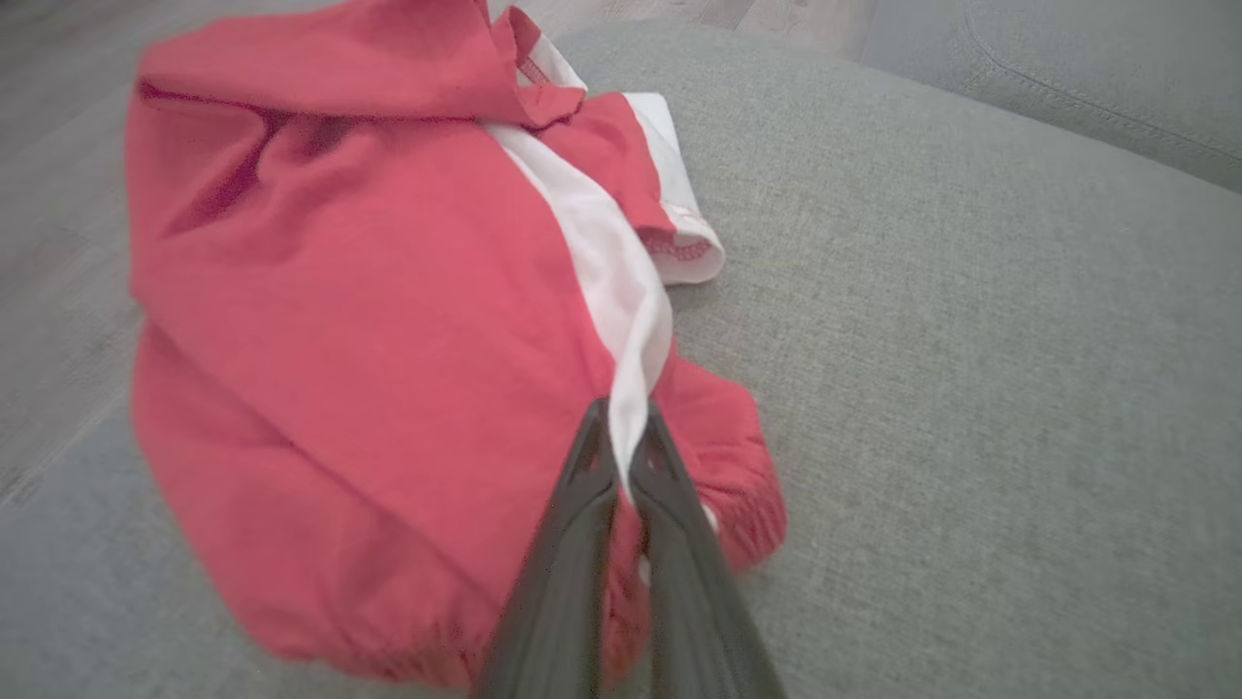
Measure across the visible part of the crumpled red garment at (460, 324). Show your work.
Physical size ≈ 15.4 cm
Edges: (132, 404), (722, 262)
Size in the image = √((722 − 132)² + (404 − 262)²) = 607 px
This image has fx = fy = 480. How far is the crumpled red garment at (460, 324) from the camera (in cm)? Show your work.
Depth = focal length × physical size ÷ size in the image = 480 × 15.4 ÷ 607 = 12.2 cm
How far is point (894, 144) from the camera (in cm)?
18.4
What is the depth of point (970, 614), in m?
0.098
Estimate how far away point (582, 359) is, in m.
0.110
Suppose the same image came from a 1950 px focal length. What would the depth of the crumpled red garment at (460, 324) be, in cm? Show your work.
Depth = focal length × physical size ÷ size in the image = 1950 × 15.4 ÷ 607 = 49.5 cm
